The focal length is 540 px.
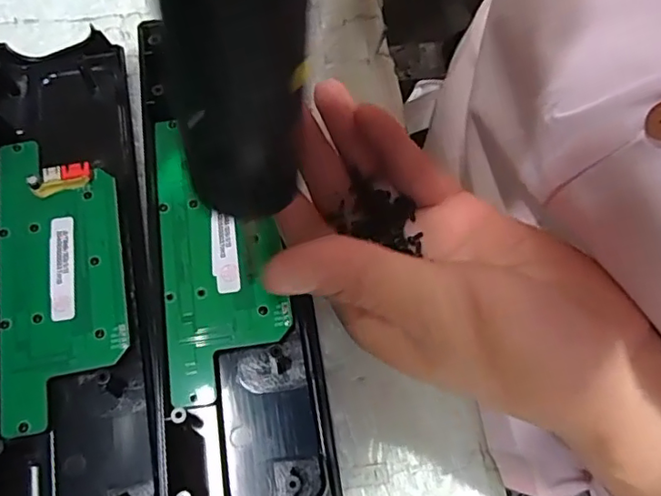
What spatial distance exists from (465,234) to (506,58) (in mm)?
63

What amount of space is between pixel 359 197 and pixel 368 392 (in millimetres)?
86

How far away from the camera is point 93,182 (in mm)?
251

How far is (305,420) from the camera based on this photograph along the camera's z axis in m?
0.227

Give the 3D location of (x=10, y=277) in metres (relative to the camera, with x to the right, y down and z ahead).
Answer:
(-0.144, 0.013, 0.233)

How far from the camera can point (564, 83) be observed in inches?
6.47

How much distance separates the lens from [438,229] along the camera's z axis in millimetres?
200

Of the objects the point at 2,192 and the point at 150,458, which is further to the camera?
the point at 2,192

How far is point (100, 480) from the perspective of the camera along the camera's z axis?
0.688 ft

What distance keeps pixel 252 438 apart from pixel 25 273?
12.5 cm

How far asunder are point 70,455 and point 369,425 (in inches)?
4.92

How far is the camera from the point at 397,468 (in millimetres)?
225

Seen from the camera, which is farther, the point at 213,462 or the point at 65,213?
the point at 65,213

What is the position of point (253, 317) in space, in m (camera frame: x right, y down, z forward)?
(-0.035, 0.030, 0.234)

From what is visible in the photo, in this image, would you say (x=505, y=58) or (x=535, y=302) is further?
(x=505, y=58)

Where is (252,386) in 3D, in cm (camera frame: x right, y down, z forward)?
(-3.4, 6.0, 23.0)

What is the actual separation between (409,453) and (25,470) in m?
0.157

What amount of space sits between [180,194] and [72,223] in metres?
0.051

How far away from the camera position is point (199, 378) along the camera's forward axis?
224mm

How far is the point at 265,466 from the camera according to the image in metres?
0.219

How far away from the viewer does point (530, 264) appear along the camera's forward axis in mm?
189

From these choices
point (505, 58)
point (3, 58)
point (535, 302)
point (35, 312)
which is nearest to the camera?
point (535, 302)

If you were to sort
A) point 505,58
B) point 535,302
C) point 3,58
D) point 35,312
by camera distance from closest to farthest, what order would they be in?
point 535,302, point 505,58, point 35,312, point 3,58
